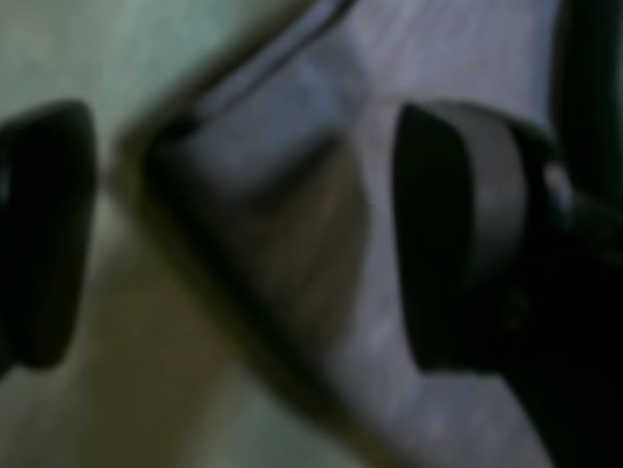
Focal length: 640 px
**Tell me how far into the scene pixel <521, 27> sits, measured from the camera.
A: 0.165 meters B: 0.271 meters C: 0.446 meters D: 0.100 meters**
A: 0.165 meters

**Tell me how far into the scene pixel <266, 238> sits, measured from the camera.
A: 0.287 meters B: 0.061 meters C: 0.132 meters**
C: 0.132 meters

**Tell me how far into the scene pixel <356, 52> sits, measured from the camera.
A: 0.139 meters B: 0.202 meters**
A: 0.139 meters

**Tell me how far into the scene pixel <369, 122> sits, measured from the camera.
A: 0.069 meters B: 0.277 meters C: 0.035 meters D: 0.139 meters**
D: 0.139 meters

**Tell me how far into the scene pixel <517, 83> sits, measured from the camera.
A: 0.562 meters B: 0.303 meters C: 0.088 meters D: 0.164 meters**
D: 0.164 meters

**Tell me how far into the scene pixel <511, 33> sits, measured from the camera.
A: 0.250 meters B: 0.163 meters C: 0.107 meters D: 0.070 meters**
B: 0.163 meters

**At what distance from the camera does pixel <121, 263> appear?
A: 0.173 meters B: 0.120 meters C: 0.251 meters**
B: 0.120 meters

